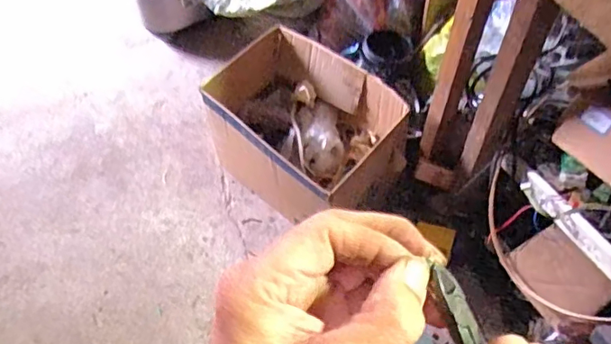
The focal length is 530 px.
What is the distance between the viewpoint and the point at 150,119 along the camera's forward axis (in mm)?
1322

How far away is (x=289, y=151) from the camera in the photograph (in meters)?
1.099

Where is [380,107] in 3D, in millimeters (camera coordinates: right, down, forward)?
(151, -129, 1056)

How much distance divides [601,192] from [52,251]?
1040mm

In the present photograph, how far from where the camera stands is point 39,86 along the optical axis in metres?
1.404

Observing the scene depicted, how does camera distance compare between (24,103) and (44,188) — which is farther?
(24,103)

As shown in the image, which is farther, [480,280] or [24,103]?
[24,103]

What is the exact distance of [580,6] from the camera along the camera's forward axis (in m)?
0.559

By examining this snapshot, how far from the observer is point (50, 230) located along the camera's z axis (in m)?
1.141

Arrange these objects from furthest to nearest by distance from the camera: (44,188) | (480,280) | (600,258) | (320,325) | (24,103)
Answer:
(24,103)
(44,188)
(480,280)
(600,258)
(320,325)

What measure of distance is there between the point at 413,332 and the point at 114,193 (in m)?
1.109

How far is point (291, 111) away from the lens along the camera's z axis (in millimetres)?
1125

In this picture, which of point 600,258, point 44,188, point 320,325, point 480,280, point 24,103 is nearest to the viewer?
point 320,325

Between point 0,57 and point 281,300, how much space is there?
1.586m

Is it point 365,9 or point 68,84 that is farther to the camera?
point 68,84

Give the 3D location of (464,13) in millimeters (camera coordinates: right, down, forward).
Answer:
(246, -246, 813)

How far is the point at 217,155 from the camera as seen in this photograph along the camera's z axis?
4.086 ft

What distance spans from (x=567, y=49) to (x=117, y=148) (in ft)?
3.286

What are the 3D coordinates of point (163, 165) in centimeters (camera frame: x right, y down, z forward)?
(-33.7, -1.6, 124.7)

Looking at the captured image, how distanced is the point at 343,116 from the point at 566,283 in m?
0.552

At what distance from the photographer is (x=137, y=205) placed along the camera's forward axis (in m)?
1.182

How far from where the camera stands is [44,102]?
1374 millimetres

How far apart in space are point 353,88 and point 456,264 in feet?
1.364
